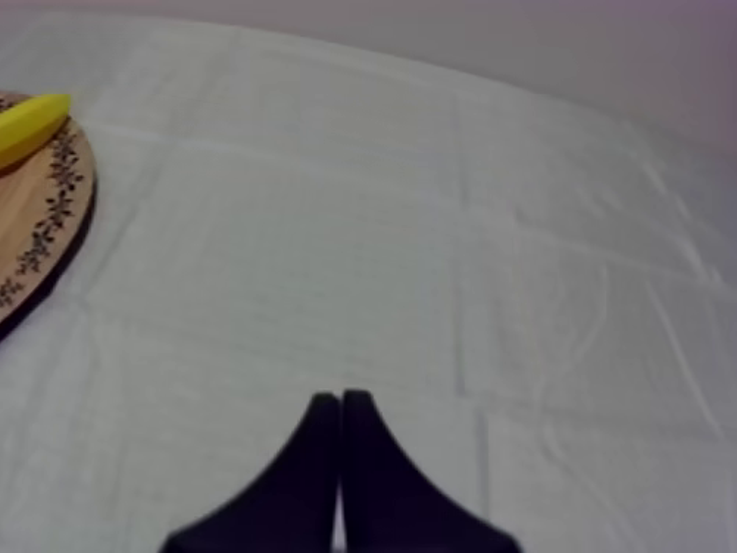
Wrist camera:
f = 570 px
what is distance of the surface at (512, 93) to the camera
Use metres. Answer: About 0.612 m.
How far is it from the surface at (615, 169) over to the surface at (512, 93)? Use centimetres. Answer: About 14.7 cm.
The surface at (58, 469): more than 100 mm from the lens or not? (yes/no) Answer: Yes.
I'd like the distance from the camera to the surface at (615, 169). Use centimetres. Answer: About 55.4 cm.
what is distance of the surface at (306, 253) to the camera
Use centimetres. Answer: About 36.7 cm.
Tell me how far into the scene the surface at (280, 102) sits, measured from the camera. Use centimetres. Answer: About 48.4 cm.
